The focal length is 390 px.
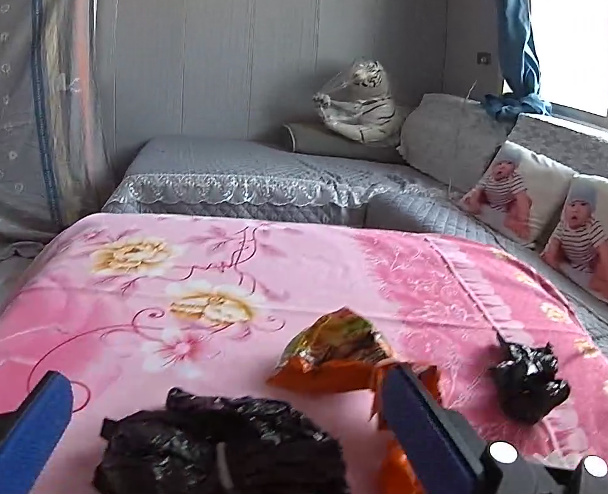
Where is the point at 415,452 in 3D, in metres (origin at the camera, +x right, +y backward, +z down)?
(0.031, -0.087, 0.052)

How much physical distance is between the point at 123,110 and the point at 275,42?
39.09 inches

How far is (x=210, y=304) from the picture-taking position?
14.66 inches

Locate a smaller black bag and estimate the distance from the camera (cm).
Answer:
(528,381), 27.2 cm

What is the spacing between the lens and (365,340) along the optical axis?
29.2 centimetres

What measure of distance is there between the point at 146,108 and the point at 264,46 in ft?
2.611

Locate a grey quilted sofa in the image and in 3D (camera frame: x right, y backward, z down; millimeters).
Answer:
[415, 188], at (490, -1621, -251)

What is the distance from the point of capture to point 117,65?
186.4 cm

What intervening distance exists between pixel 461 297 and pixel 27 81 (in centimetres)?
184.8

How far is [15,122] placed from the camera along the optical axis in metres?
1.352

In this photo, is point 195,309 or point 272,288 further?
point 272,288

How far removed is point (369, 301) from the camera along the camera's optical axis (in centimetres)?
42.3

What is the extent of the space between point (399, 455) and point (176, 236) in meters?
0.401

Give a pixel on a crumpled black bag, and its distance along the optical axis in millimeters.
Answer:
(220, 456), 188 millimeters

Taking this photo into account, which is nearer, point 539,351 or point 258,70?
point 539,351

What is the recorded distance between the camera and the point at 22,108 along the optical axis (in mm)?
1344

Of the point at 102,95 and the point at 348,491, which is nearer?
the point at 348,491

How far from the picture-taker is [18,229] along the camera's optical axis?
1532 millimetres

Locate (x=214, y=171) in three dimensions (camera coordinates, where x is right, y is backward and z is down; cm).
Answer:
(-32.8, -139.9, -28.6)

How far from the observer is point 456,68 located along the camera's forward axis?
2332mm

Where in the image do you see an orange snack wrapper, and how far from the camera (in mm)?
(327, 353), 294 mm
